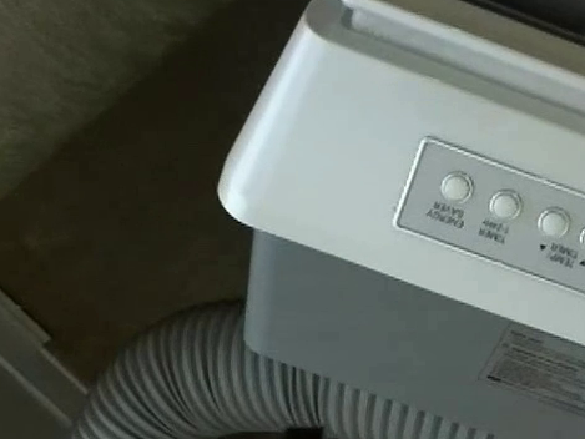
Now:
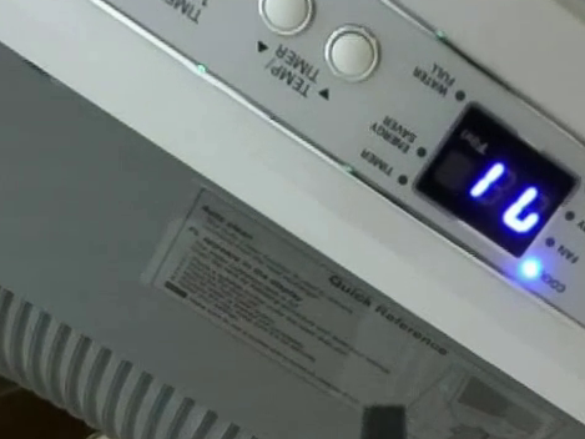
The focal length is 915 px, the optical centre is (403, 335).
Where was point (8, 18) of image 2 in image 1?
[400, 265]
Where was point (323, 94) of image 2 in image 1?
[582, 263]
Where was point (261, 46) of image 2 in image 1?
[542, 247]
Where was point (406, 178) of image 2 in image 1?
out of view
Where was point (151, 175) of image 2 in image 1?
[477, 320]
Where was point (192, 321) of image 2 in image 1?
[506, 394]
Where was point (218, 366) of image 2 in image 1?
[525, 417]
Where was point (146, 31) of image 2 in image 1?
[477, 254]
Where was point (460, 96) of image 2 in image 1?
out of view
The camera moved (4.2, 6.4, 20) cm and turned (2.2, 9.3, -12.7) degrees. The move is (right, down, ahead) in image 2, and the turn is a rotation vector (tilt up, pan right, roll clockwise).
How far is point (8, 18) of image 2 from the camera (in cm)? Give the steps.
Same point in image 1: (400, 265)
Lens distortion: small
Without the rotation = (400, 265) rotated by (-2.2, -9.3, 12.7) degrees = (263, 284)
Parallax in y = 284 - 18 = 266 px
Pixels from centre = 284 - 335 = -51 px
Depth = (focal length * move down - pixels from centre * move ahead) / parallax = (915 * 6.4 - (-51) * 20) / 266 = (5856 - (-1020)) / 266 = 6876 / 266 = 25.8 cm
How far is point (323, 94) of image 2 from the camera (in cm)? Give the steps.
Same point in image 1: (582, 263)
Lens distortion: small
Without the rotation = (582, 263) rotated by (-2.2, -9.3, 12.7) degrees = (440, 323)
Parallax in y = 323 - 94 = 229 px
Pixels from centre = 323 - 335 = -12 px
Depth = (focal length * move down - pixels from centre * move ahead) / parallax = (915 * 6.4 - (-12) * 20) / 229 = (5856 - (-240)) / 229 = 6096 / 229 = 26.6 cm
